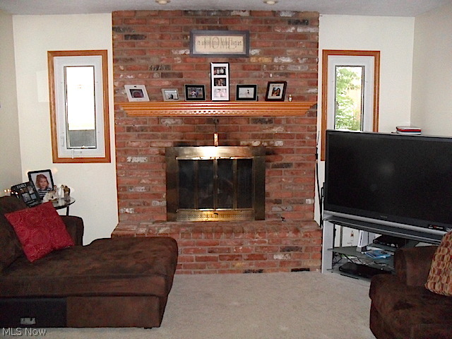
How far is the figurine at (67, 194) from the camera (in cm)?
421.5
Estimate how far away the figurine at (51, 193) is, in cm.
414.9
